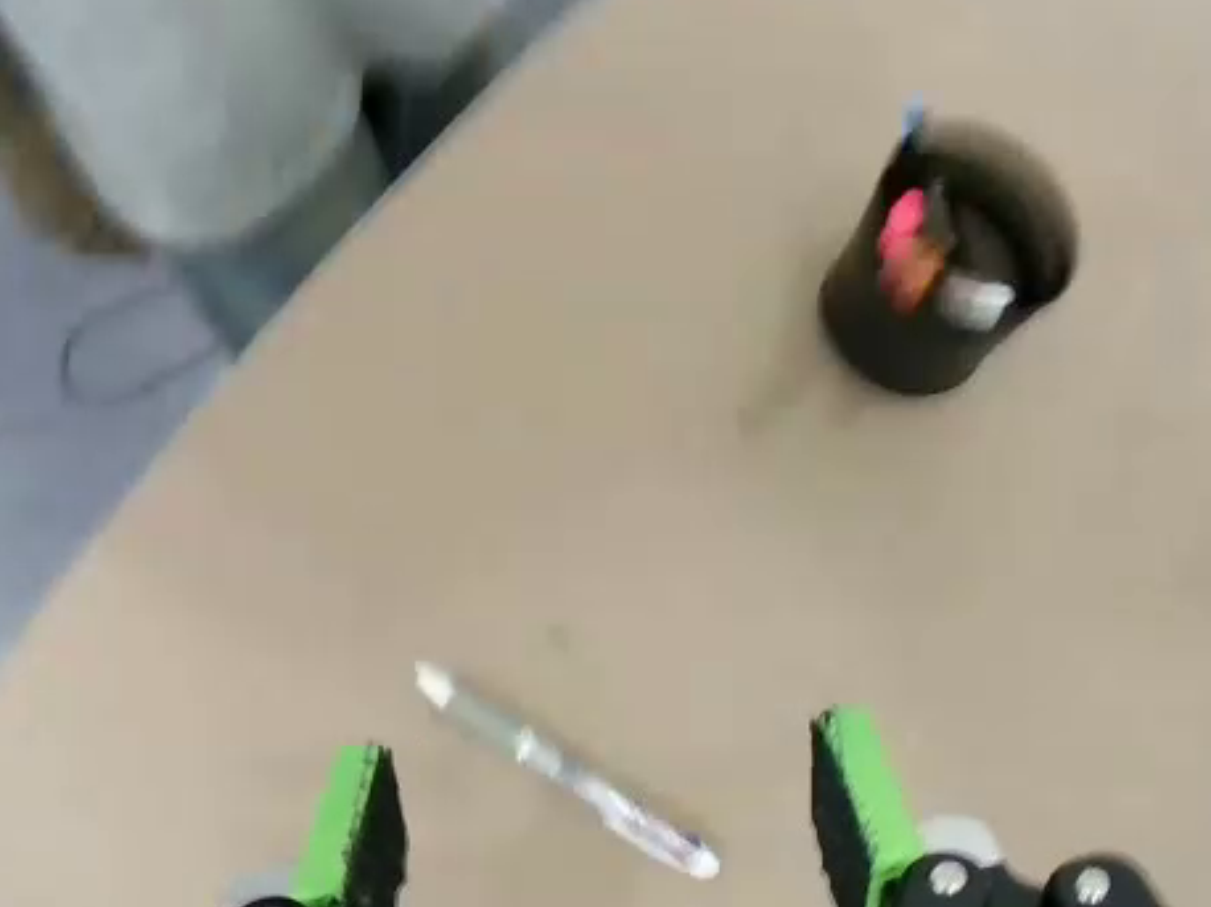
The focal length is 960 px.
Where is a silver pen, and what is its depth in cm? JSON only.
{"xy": [567, 773], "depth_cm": 36.5}
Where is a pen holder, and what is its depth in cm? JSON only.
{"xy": [950, 255], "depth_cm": 31.5}
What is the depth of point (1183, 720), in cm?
37.2
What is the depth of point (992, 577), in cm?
38.8
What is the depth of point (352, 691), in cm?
38.1
